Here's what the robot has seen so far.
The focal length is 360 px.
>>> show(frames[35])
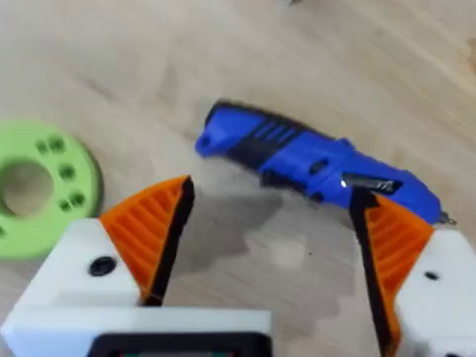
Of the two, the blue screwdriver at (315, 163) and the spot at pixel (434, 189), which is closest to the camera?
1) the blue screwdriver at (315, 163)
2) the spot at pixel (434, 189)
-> 1)
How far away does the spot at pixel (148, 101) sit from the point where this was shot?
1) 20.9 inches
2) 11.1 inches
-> 2)
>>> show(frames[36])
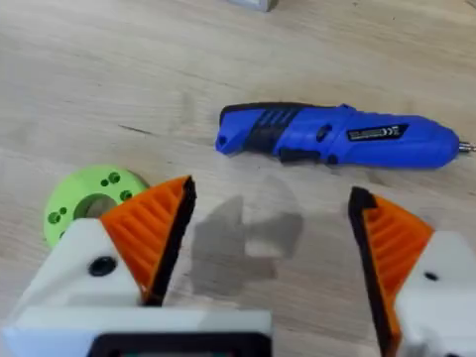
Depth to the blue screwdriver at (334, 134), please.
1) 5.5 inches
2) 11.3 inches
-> 2)
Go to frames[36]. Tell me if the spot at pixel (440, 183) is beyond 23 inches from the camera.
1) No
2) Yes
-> 1)
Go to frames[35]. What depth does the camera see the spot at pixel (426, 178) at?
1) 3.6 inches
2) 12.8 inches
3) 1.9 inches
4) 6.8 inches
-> 2)
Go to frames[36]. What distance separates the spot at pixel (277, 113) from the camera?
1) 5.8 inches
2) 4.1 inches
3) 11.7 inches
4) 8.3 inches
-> 3)
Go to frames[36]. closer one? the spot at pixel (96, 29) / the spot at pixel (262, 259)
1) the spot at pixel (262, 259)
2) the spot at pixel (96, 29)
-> 1)
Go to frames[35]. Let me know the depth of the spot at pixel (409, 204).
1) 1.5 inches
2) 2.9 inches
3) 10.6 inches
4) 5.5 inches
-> 3)
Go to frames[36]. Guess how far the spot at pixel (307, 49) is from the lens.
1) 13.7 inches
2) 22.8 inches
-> 1)
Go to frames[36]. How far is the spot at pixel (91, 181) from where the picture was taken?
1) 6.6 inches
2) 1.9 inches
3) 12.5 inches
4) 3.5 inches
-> 3)
